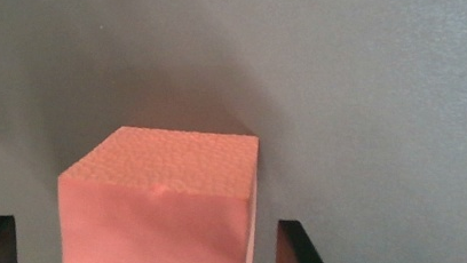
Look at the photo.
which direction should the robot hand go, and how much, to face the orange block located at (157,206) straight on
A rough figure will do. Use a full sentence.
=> The lateral and vertical move bringing the gripper in line with the orange block located at (157,206) is 5 millimetres to the right and 28 millimetres up.
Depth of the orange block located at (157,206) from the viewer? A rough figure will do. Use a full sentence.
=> Looking through the camera, the orange block located at (157,206) is about 126 millimetres away.
